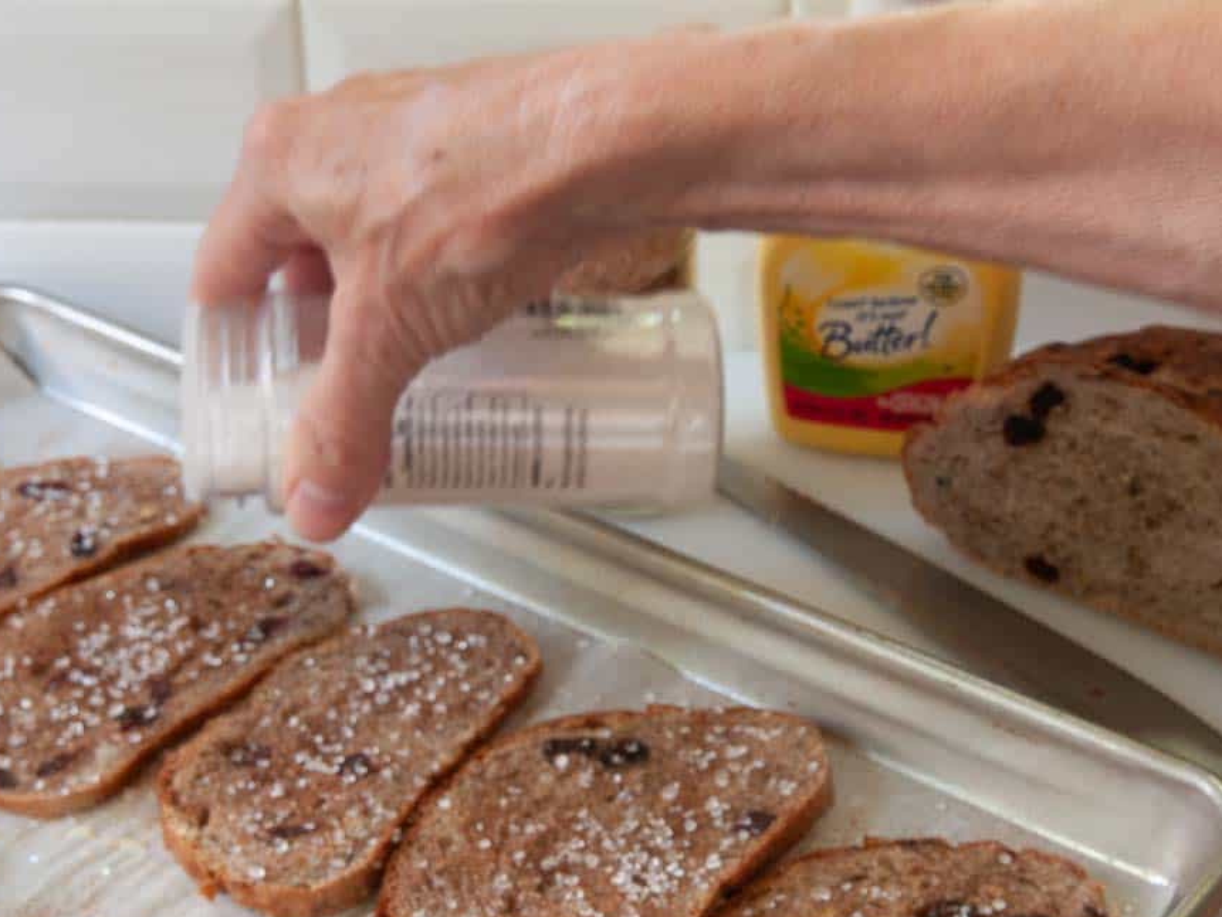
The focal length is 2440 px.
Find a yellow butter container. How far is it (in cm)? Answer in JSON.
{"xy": [876, 338], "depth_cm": 72.1}
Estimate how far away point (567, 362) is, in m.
0.594
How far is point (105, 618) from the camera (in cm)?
67.9
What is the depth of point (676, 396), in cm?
59.4
